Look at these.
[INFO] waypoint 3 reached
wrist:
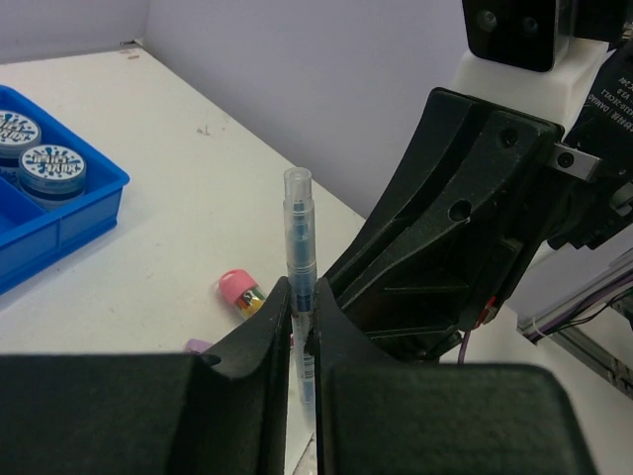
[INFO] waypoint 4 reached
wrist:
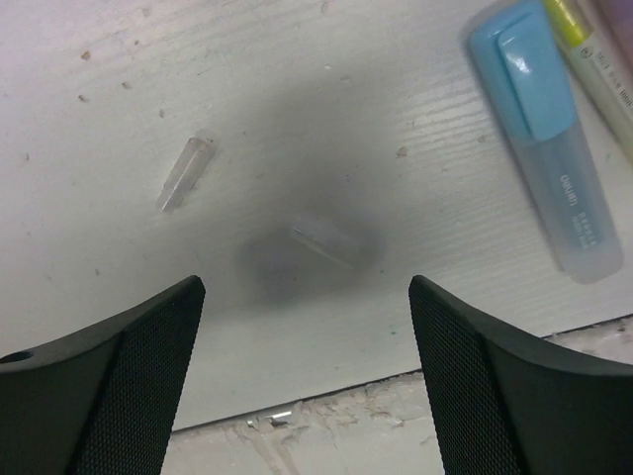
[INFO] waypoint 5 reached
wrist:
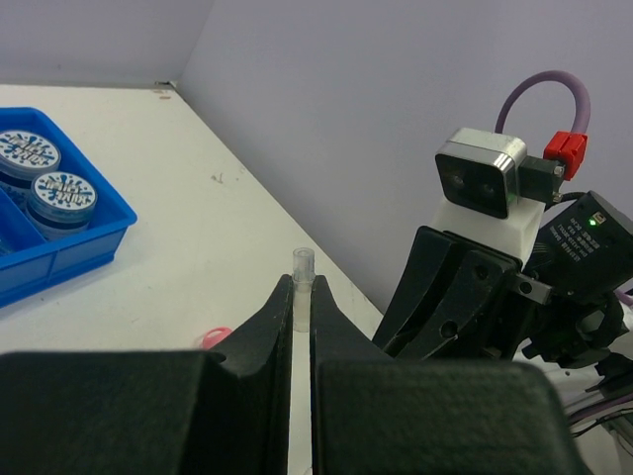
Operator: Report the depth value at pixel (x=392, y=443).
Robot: roughly 1.2 inches
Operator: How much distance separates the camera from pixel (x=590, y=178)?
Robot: roughly 22.8 inches
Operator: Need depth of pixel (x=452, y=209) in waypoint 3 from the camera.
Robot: roughly 6.1 inches
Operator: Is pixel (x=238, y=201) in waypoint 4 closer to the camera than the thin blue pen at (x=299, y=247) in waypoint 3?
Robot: no
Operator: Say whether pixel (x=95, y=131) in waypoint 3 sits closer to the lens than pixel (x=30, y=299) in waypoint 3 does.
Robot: no
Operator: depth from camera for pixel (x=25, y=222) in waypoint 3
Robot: roughly 16.6 inches
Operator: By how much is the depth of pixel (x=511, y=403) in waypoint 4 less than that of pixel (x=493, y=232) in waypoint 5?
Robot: 5.5 inches
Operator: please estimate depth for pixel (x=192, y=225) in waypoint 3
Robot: roughly 22.2 inches
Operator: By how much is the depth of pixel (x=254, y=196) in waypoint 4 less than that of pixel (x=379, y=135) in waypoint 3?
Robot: 22.4 inches
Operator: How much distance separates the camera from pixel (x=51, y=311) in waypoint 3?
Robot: roughly 15.7 inches
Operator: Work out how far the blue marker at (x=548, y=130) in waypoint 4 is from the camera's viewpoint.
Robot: roughly 5.3 inches
